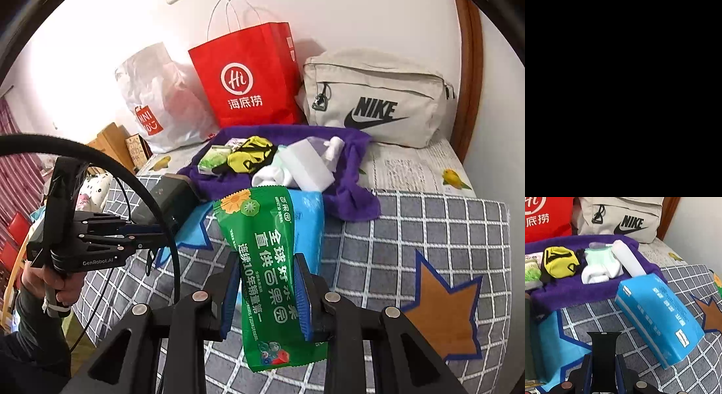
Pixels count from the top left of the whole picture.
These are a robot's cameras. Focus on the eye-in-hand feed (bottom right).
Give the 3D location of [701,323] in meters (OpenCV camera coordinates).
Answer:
(0.197, 0.058, 0.301)

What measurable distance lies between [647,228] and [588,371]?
0.495 meters

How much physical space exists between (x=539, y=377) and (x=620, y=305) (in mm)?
182

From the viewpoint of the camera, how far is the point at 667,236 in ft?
2.335

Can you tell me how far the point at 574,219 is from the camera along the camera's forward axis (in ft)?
1.183

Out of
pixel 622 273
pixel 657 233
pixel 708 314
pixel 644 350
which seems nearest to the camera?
pixel 644 350

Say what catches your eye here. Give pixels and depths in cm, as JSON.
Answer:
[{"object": "purple towel", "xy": [569, 288], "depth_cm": 20.8}, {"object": "black strap", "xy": [603, 353], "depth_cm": 11.5}]

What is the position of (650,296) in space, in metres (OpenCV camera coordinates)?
(0.042, 0.001, 0.218)

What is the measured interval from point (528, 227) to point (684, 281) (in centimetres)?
46.1

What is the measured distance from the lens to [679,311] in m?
0.214

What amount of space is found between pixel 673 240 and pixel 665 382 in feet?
2.313

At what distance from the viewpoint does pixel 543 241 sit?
0.300m

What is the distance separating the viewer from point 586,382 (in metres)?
0.072

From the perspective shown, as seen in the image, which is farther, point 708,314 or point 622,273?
point 708,314

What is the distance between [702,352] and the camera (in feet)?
0.771

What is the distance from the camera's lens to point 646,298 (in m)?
0.215

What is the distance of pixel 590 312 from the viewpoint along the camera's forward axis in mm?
234

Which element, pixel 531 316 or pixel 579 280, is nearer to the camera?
pixel 531 316
